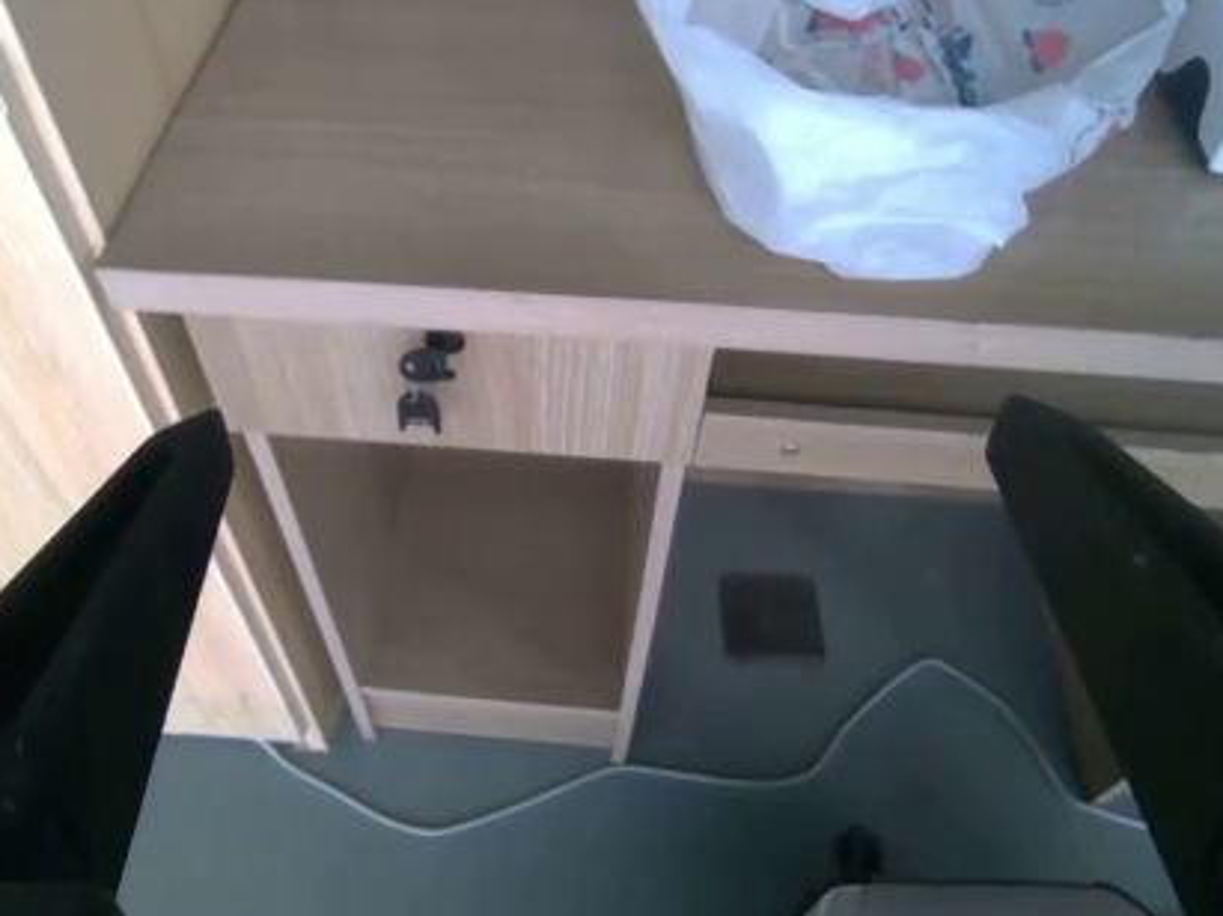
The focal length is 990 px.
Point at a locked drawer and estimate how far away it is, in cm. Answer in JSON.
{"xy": [319, 382], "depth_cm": 57.0}
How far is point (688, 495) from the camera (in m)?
1.249
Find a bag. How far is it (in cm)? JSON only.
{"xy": [915, 60], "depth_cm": 61.1}
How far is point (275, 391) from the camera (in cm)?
58.4
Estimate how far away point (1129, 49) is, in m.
0.551
